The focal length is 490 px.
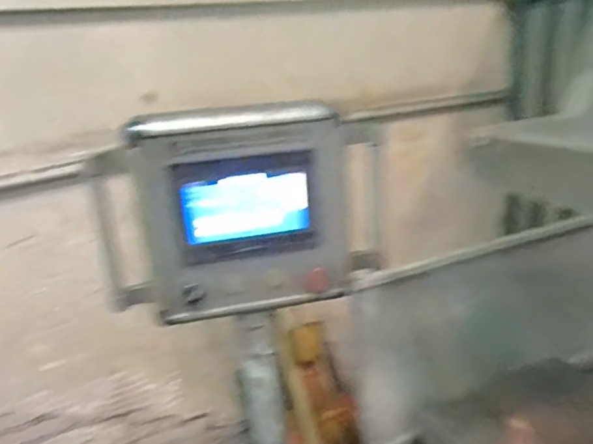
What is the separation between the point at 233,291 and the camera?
71.4cm

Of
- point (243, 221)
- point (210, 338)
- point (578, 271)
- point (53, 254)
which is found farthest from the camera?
point (210, 338)

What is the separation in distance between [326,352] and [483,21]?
4.075 ft

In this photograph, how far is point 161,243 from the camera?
685mm

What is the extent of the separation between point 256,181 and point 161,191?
5.01 inches

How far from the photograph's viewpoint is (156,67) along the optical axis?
4.963 ft

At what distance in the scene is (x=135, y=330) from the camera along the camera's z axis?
4.893ft

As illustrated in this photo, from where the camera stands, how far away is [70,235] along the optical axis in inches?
52.54

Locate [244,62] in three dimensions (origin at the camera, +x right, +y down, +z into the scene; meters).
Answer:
(-0.168, -0.510, 1.580)

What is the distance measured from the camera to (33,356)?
140.0 centimetres

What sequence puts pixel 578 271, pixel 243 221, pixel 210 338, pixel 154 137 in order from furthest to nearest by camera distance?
pixel 210 338, pixel 578 271, pixel 243 221, pixel 154 137

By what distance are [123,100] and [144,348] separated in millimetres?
775

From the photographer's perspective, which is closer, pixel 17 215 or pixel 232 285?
pixel 232 285

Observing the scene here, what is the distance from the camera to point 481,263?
2.385 ft

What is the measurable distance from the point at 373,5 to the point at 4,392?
1.67m

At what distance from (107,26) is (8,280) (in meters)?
0.73

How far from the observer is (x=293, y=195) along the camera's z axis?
695mm

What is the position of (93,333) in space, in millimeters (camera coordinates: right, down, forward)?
(-597, 327, 1451)

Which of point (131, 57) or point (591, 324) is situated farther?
point (131, 57)

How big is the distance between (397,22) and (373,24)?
0.09 m

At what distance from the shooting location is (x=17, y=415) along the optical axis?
139.9cm

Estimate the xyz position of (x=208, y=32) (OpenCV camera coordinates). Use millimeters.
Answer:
(-265, -568, 1479)
